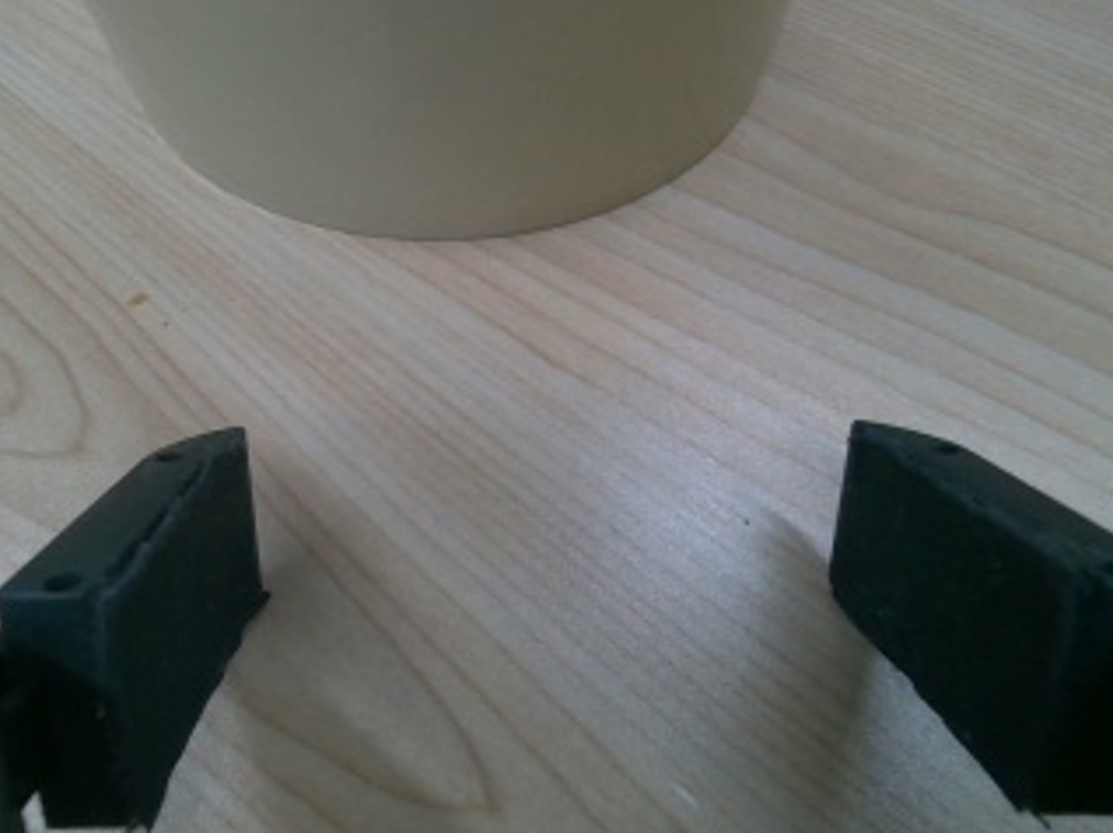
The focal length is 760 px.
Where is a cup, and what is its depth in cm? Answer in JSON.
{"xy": [397, 113], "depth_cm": 11.0}
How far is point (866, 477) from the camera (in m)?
0.081
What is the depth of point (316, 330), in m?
0.122
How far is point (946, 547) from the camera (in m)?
0.070
